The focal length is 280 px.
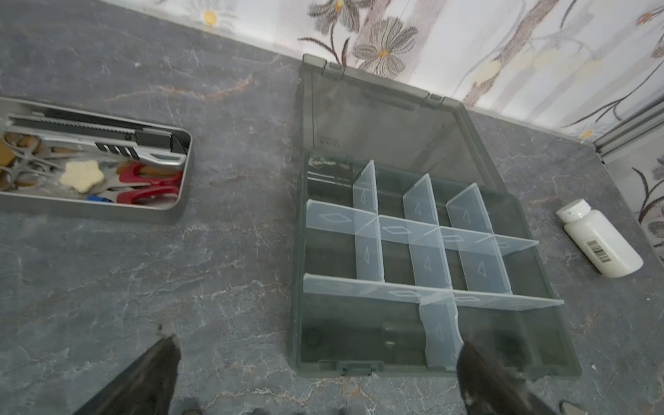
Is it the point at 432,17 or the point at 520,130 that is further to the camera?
the point at 520,130

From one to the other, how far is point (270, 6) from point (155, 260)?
368 millimetres

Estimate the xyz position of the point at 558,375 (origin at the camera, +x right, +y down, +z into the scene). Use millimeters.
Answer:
(220, 153, 299)

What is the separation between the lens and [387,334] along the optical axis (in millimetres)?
295

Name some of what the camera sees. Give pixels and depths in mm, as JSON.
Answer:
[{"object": "open dark grey organizer box", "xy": [300, 273], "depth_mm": 237}, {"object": "shallow steel tray", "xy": [48, 208], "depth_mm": 221}]

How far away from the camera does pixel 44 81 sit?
269 millimetres

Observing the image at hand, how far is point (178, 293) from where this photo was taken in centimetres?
24.1

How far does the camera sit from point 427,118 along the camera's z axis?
1.539 ft

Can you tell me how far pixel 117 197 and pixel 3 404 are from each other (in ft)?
0.483

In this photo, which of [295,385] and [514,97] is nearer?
[295,385]

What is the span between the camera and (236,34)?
41.7 cm

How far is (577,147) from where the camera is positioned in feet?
2.034

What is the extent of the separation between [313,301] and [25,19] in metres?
0.441

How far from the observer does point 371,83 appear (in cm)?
45.0

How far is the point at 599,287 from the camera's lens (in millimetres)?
449

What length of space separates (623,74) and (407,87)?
17.05 inches

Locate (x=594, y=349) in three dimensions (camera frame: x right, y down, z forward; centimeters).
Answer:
(33.4, 16.9, 39.3)

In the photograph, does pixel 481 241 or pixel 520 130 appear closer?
pixel 481 241
